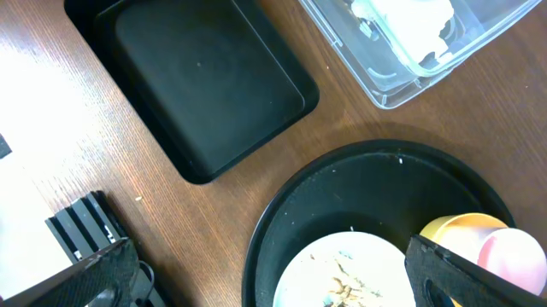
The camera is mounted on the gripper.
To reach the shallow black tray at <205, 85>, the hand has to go left.
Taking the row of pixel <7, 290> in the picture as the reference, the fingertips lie above it.
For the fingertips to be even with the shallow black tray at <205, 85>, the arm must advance 28.8 cm.
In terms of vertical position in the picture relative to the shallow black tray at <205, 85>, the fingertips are further down.
